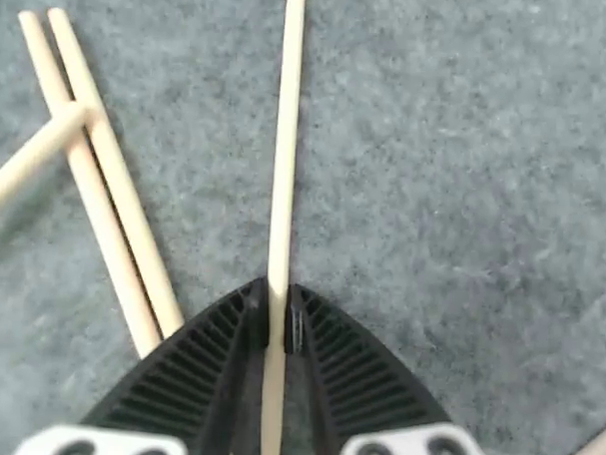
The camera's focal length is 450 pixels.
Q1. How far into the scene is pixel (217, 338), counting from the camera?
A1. Roughly 4.0 inches

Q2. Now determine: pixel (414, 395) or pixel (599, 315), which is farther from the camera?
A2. Pixel (599, 315)

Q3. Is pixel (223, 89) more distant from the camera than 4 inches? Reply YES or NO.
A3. YES

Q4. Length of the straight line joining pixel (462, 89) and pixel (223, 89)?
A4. Roughly 2.9 inches

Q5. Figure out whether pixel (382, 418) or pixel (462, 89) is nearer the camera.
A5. Pixel (382, 418)

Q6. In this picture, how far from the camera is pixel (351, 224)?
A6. Roughly 5.1 inches

